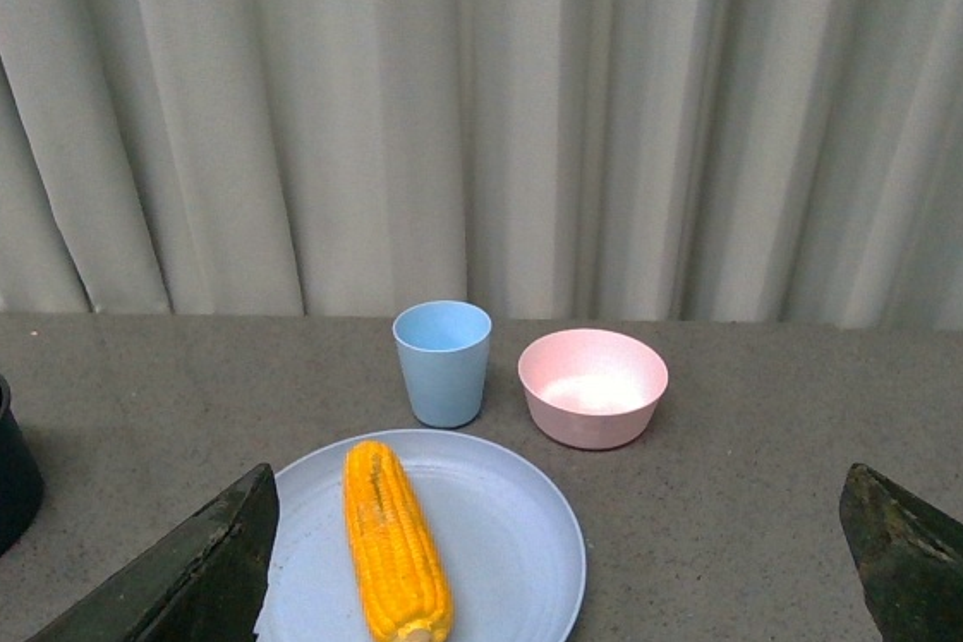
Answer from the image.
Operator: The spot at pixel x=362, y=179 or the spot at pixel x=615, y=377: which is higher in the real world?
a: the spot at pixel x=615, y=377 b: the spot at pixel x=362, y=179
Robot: b
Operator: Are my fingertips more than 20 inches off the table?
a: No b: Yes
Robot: a
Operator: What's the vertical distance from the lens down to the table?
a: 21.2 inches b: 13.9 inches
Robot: b
